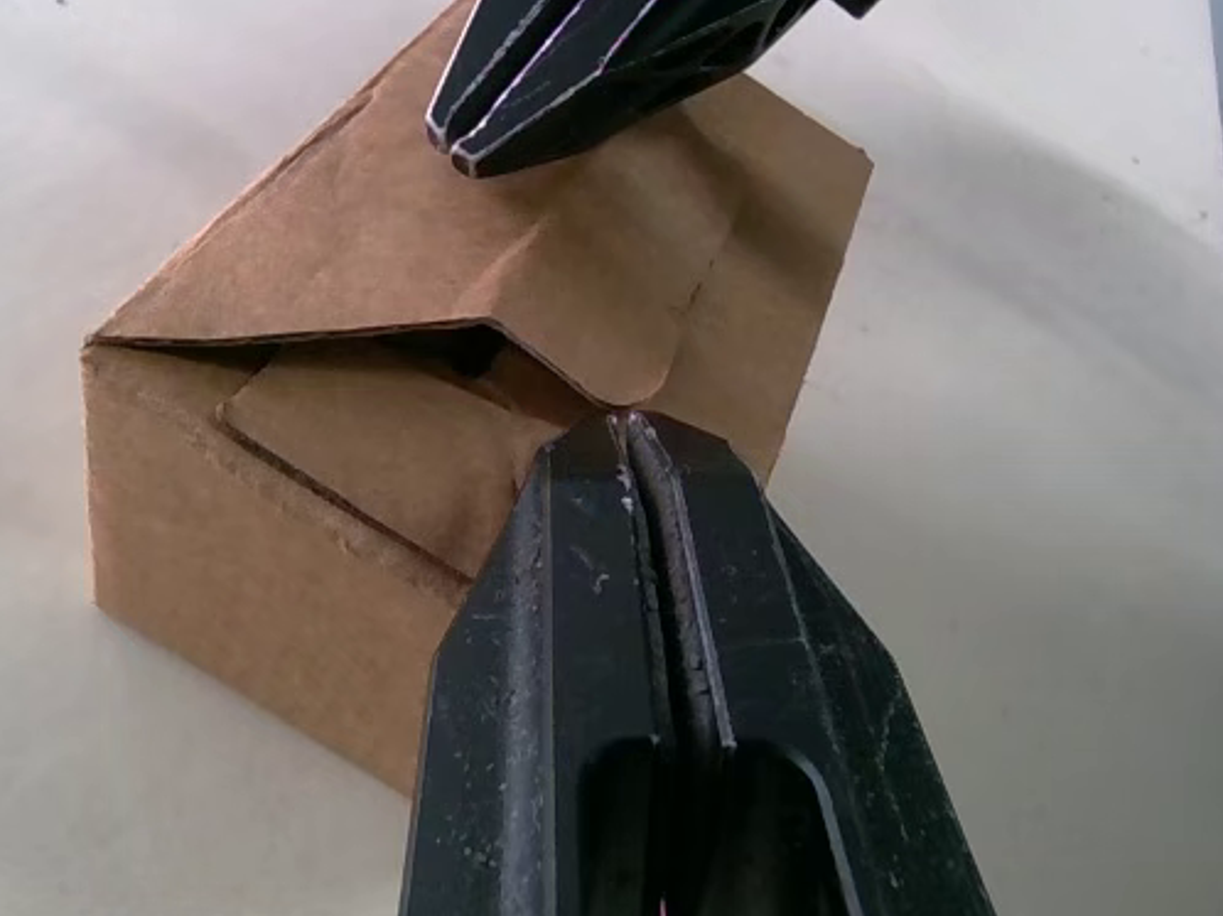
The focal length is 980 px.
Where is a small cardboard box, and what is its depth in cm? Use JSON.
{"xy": [325, 396], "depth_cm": 9.9}
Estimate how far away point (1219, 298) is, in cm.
26.9
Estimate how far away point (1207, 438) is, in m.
0.226
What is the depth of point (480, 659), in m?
0.064
